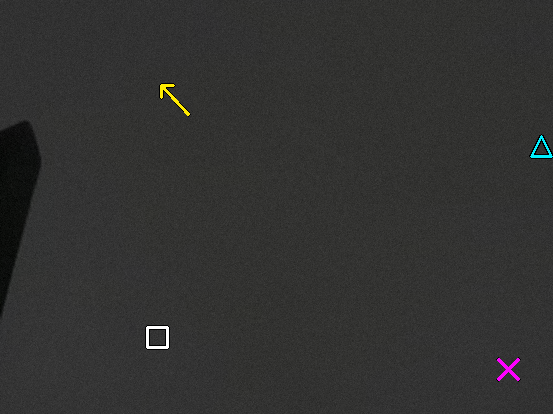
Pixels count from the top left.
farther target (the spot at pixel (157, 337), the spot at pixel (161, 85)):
the spot at pixel (161, 85)
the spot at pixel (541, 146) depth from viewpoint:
34.6 cm
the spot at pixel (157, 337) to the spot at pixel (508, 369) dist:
13.0 cm
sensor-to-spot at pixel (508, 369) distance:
26.0 cm
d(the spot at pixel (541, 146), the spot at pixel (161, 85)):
19.7 cm
